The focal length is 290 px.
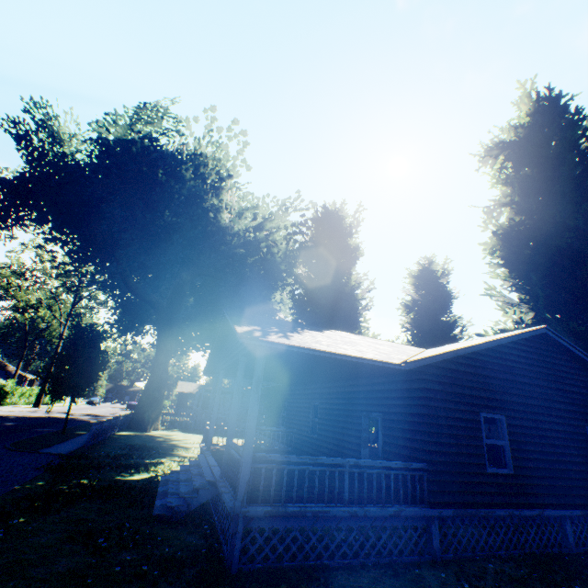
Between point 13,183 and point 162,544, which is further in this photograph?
point 13,183

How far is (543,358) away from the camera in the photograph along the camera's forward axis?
10789 millimetres

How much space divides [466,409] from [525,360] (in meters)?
3.57

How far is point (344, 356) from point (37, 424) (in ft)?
92.9

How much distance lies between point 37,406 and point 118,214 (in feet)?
116

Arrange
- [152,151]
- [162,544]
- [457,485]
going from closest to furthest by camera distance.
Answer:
[162,544]
[457,485]
[152,151]

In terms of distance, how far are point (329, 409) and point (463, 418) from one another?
20.1 feet

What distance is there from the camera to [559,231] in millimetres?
15781

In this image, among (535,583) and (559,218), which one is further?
(559,218)

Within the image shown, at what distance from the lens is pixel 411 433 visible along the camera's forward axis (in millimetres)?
8633

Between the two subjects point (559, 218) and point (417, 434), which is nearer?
point (417, 434)

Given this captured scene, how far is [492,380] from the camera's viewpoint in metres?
9.59

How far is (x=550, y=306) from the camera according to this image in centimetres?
1573

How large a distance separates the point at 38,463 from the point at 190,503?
854cm

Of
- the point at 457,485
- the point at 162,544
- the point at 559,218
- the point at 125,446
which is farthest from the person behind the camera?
the point at 125,446

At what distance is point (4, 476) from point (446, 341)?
26.2 meters

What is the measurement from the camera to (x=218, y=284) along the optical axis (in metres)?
28.0

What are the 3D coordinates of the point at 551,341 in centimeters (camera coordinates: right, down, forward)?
(959, 176, 1094)

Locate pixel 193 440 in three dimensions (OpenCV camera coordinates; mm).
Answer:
(-8218, 11970, 24016)

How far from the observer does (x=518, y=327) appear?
1491 centimetres

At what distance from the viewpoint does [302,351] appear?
7.07 metres

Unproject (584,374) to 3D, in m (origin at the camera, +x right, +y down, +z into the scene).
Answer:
(11.22, 3.10, 11.34)

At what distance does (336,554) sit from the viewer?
6488 mm
